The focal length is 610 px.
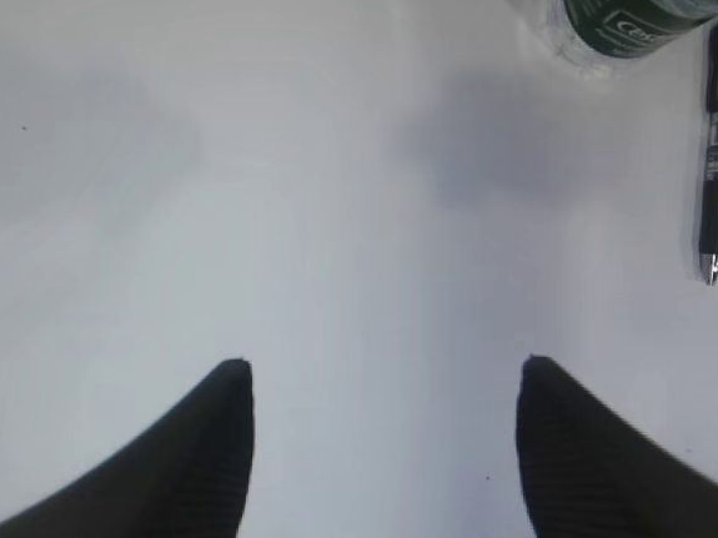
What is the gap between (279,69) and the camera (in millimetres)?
299

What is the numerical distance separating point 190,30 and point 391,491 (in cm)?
24.6

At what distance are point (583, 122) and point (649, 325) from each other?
11.1cm

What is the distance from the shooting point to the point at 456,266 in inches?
12.20

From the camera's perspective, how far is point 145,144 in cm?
29.6

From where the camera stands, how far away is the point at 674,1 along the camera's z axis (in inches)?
8.85

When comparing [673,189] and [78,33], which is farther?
[673,189]

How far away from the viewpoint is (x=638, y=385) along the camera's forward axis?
0.321 m

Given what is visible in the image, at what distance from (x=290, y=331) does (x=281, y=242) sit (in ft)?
0.144

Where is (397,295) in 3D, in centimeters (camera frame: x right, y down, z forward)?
(1.9, 1.3, 30.8)

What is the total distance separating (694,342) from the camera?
32.2cm

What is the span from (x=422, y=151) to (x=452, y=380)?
0.116m

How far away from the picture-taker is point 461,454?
1.032 ft

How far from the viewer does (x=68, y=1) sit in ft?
0.951

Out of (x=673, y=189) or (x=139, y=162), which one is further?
(x=673, y=189)

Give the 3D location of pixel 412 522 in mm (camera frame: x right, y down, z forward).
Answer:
(27, 126, 314)

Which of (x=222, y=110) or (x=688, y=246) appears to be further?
(x=688, y=246)
